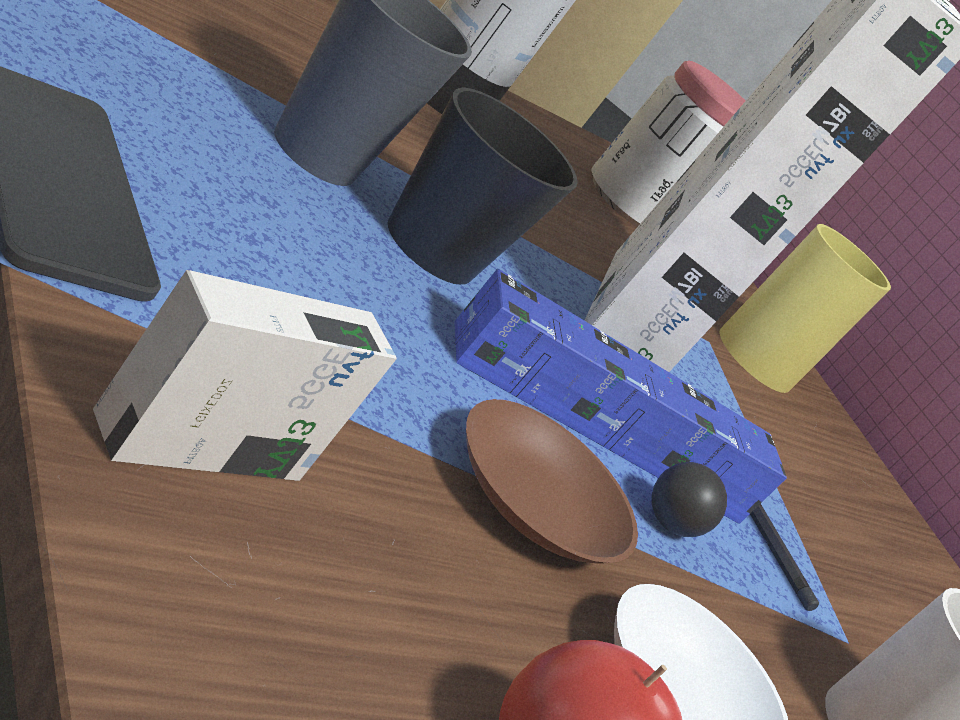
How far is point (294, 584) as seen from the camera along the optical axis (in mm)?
491

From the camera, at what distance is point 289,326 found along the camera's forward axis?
0.475 metres

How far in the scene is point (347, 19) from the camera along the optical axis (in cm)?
71.9

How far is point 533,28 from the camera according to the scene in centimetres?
94.8

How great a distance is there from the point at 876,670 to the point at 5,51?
526 millimetres

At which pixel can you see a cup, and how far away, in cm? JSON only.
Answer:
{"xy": [477, 187], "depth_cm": 72.4}

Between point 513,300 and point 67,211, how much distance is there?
0.776 feet

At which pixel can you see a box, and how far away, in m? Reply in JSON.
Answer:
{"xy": [241, 380], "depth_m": 0.477}

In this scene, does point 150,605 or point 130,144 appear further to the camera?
point 130,144

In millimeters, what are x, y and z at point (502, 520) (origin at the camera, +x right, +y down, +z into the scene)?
(10, 74, 613)

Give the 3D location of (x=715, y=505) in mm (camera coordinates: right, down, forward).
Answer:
(122, 76, 686)

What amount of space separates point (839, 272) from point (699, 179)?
0.523 feet

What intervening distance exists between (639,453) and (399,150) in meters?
0.274

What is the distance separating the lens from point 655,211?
3.082ft

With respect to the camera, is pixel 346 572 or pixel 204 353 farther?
pixel 346 572

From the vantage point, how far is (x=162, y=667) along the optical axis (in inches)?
16.62

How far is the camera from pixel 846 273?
36.62 inches

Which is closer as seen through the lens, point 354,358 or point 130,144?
point 354,358

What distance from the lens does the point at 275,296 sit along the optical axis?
484 mm
